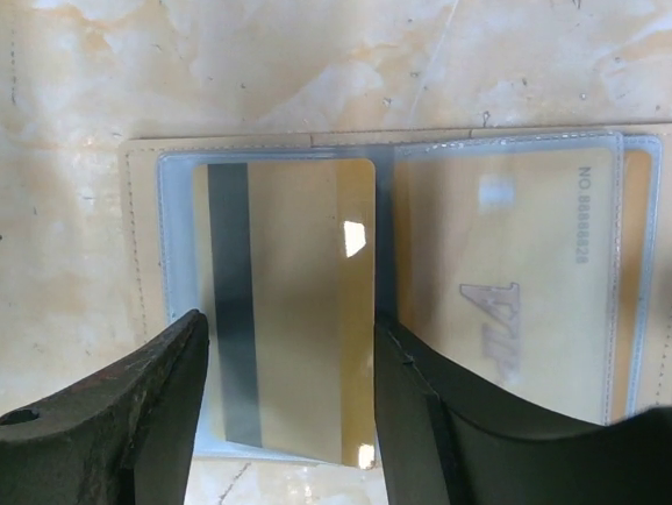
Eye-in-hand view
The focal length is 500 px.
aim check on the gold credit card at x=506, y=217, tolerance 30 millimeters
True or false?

false

